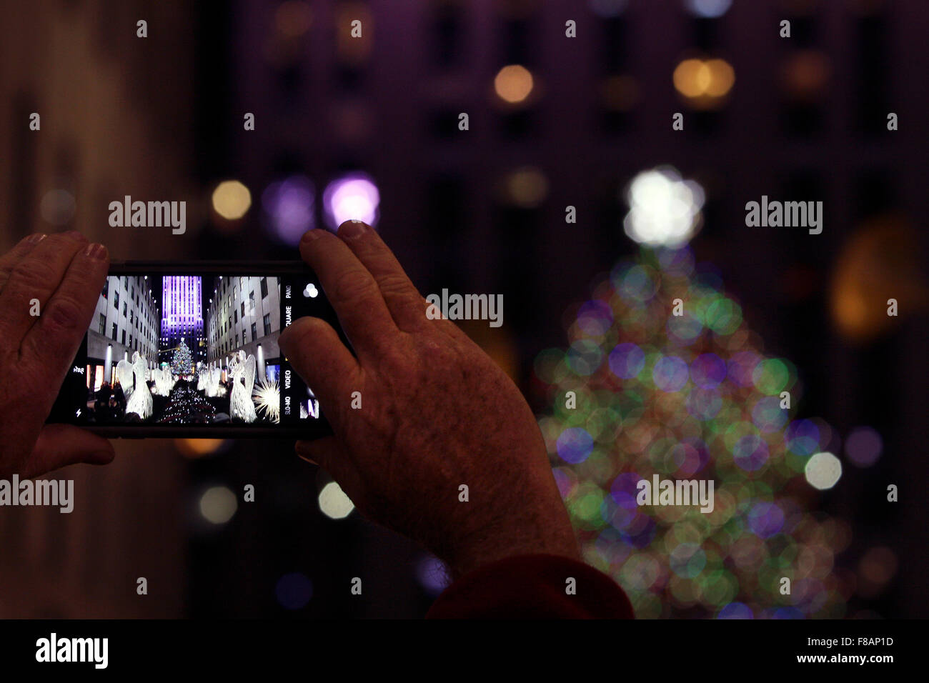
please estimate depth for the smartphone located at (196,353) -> The depth is 23.2 cm.
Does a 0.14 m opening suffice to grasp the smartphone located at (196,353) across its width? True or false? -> true
